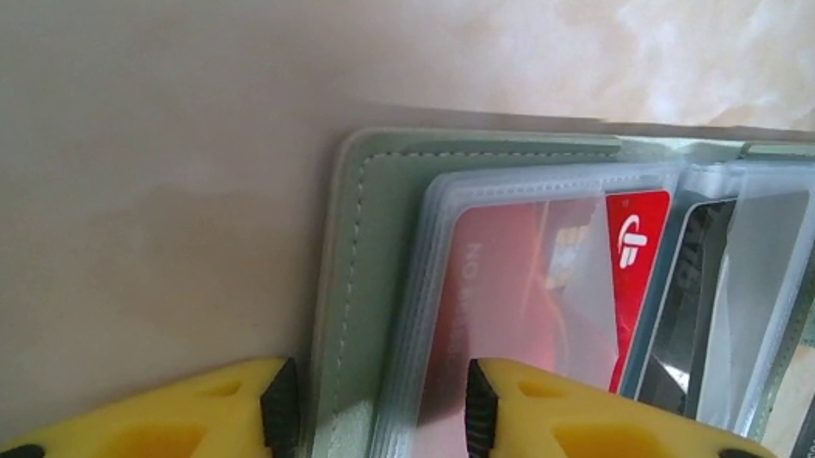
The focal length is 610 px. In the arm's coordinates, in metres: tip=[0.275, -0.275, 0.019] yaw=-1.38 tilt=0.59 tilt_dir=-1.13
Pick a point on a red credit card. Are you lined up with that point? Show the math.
Red credit card: at (542, 282)
Going straight down, the gripper lands at: (380, 383)
Offset right in the picture ≈ 0.032 m
Offset up in the picture ≈ 0.010 m
Picture right, in the arm's axes = (cos(yaw), sin(yaw)) = (cos(-1.38), sin(-1.38)) = (0.190, -0.982)
Picture up, in the arm's axes = (-sin(yaw), cos(yaw)) = (0.982, 0.190)
Move = offset right · picture right + offset up · picture up = 0.032 · (0.190, -0.982) + 0.010 · (0.982, 0.190) = (0.016, -0.030) m
Goal = tip + move = (0.275, -0.275) + (0.016, -0.030) = (0.291, -0.305) m
Length of the move = √(0.016² + (-0.030)²) = 0.034 m
Lined up (within 0.02 m)? 0.034 ≥ 0.02, so no
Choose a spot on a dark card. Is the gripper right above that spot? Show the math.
Dark card: at (681, 299)
Going straight down, the gripper lands at: (380, 383)
Offset right in the picture ≈ 0.077 m
Offset up in the picture ≈ -0.008 m, ignoring height (the point only appears above the landing spot because of the viewpoint)
Picture right, in the arm's axes = (cos(yaw), sin(yaw)) = (cos(-1.38), sin(-1.38)) = (0.190, -0.982)
Picture up, in the arm's axes = (-sin(yaw), cos(yaw)) = (0.982, 0.190)
Move = offset right · picture right + offset up · picture up = 0.077 · (0.190, -0.982) + (-0.008) · (0.982, 0.190) = (0.007, -0.077) m
Goal = tip + move = (0.275, -0.275) + (0.007, -0.077) = (0.282, -0.352) m
Length of the move = √(0.007² + (-0.077)²) = 0.077 m
Lined up (within 0.02 m)? 0.077 ≥ 0.02, so no
